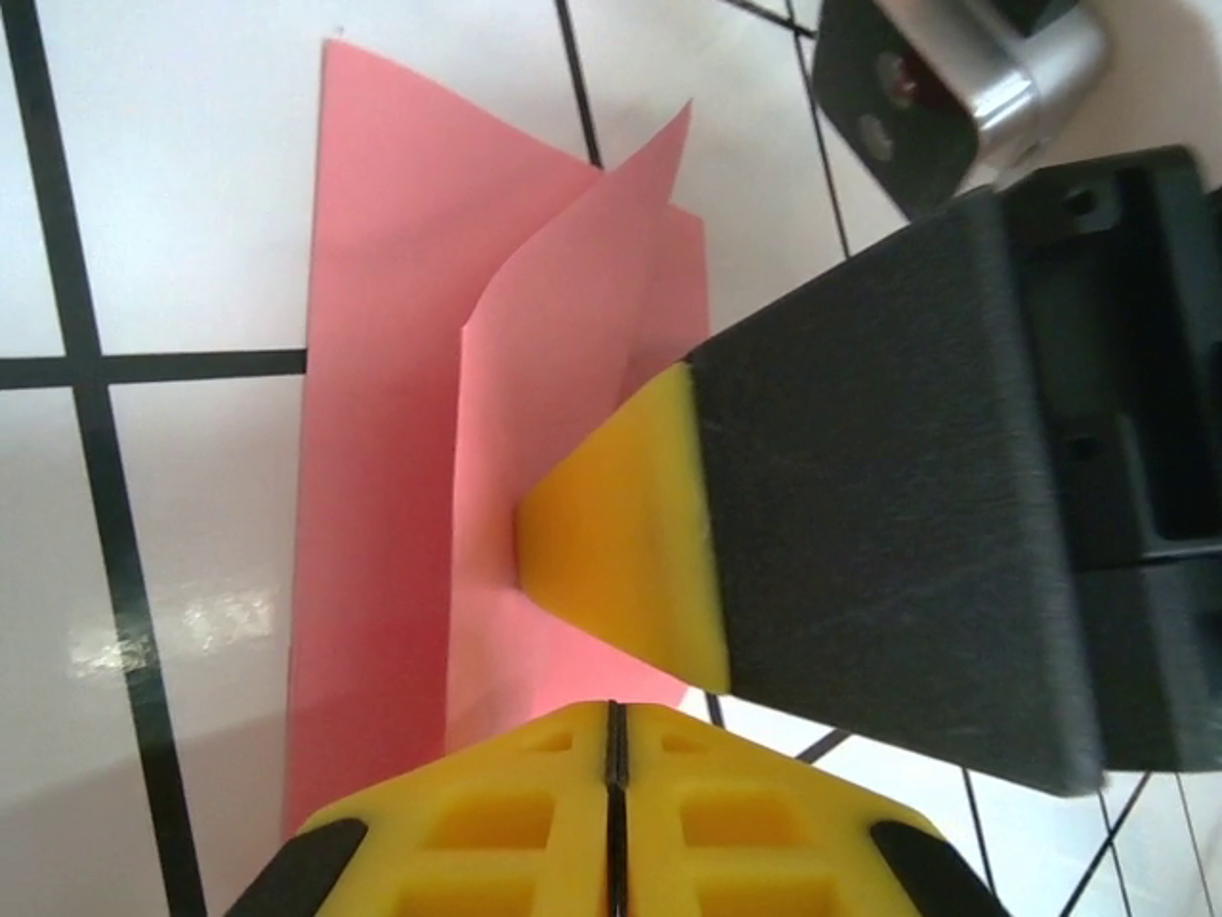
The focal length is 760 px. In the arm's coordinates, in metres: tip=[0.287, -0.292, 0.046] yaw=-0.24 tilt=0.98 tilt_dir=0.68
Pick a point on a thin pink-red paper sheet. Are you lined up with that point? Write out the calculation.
Thin pink-red paper sheet: at (503, 287)
Where the gripper would land if lowered vertically: (618, 738)
Gap right in the image: about 0.003 m
Gap up in the image: about 0.076 m
Image right, in the arm's axes = (cos(yaw), sin(yaw)) = (cos(-0.24), sin(-0.24)) = (0.971, -0.238)
Image up, in the arm's axes = (-sin(yaw), cos(yaw)) = (0.238, 0.971)
Move = gap right * image right + gap up * image up = 0.003 * (0.971, -0.238) + 0.076 * (0.238, 0.971) = (0.021, 0.073) m
Goal = tip + move = (0.287, -0.292) + (0.021, 0.073) = (0.308, -0.219) m
Distance to move = sqrt(0.021^2 + 0.073^2) = 0.076 m
Lined up (within 0.02 m)? 0.076 >= 0.02, so no
